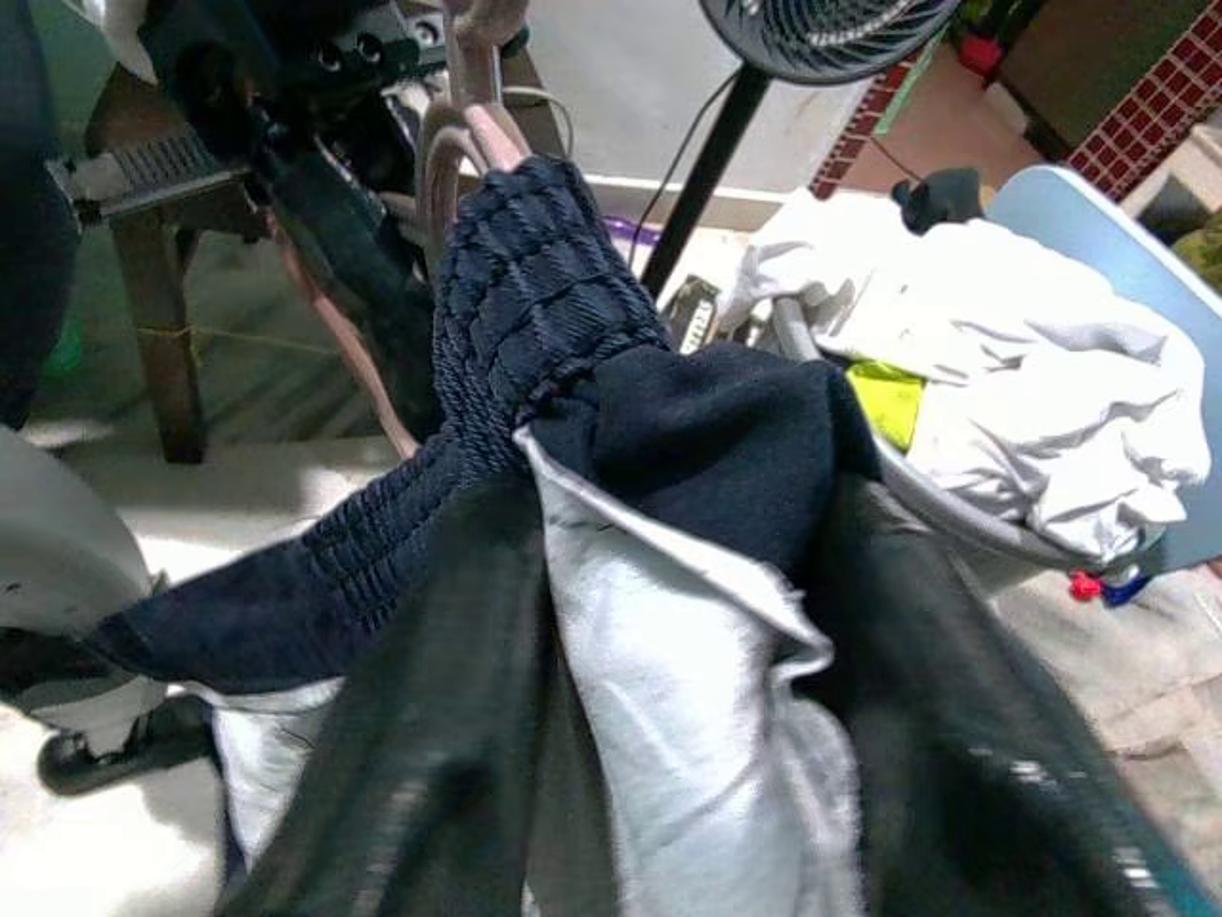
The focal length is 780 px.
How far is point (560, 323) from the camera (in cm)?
8.7
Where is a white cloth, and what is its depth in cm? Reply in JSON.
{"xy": [690, 640], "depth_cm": 6.6}
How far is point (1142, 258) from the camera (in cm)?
67.0
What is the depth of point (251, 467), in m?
1.01
